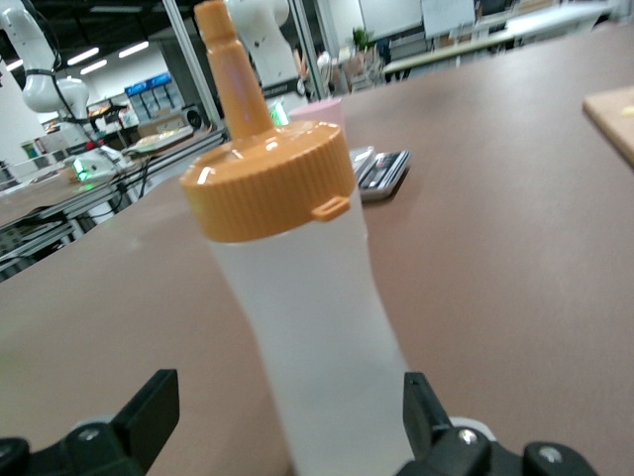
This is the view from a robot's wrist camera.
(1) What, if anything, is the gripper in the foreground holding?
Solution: Nothing appears to be held
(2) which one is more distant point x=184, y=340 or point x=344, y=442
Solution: Point x=184, y=340 is further away.
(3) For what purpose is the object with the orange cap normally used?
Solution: It is normally used for storing and dispensing sauces or other liquids.
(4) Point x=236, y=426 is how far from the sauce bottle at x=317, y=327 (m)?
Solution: About 0.135 m, straight-line.
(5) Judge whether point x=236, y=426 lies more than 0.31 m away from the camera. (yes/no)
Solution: No
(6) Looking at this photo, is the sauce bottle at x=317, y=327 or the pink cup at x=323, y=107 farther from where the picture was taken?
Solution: The farther one is the pink cup.
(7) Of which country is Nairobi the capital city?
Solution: Kenya
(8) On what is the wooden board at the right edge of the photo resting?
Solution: The wooden board is resting on the brown tabletop.
